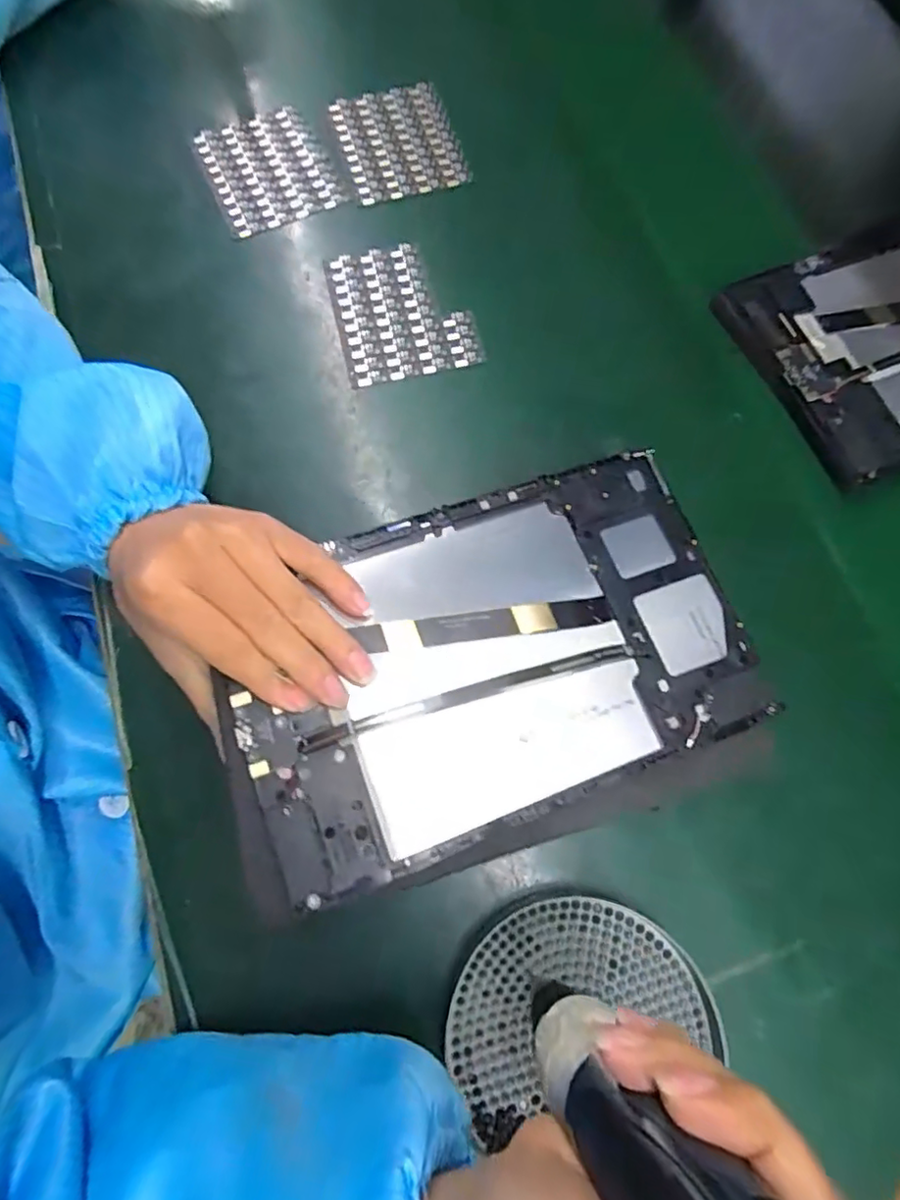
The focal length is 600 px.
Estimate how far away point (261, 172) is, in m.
0.404
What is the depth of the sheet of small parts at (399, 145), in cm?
41.5
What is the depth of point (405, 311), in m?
0.371
